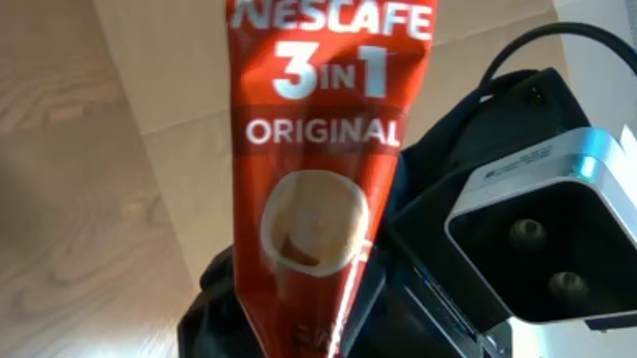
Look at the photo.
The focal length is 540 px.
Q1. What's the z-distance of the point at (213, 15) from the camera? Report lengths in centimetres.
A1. 97.7

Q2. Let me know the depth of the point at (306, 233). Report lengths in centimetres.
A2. 7.9

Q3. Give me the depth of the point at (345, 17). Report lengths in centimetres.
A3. 8.1

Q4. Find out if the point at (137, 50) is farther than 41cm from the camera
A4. yes

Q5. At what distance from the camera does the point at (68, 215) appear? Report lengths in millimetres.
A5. 739

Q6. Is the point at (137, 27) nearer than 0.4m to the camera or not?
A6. no

